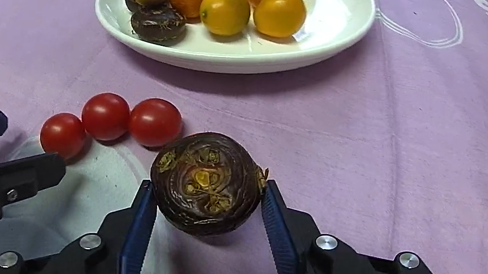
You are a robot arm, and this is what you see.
How far from the camera would you say the purple cloth at [425, 141] is?
a) 8.5 centimeters
b) 15.3 centimeters
Answer: b) 15.3 centimeters
Planning a pinch grasp on the dark fruit at [209, 183]: how wide is it?
a) 1.1 centimeters
b) 2.2 centimeters
c) 0.6 centimeters
d) 4.3 centimeters
Answer: d) 4.3 centimeters
Estimate the distance between the camera and the plate at [342, 5].
a) 6.0 centimeters
b) 12.1 centimeters
c) 24.4 centimeters
d) 3.0 centimeters
Answer: c) 24.4 centimeters
Which is the far one, the orange at [279, 16] or the dark fruit at [209, 183]?
a) the dark fruit
b) the orange
Answer: b) the orange
How far apart are the plate at [342, 5] and the dark fruit at [209, 183] in real space, point to point?
a) 44.9 centimeters
b) 11.7 centimeters
c) 88.2 centimeters
d) 22.9 centimeters
Answer: d) 22.9 centimeters
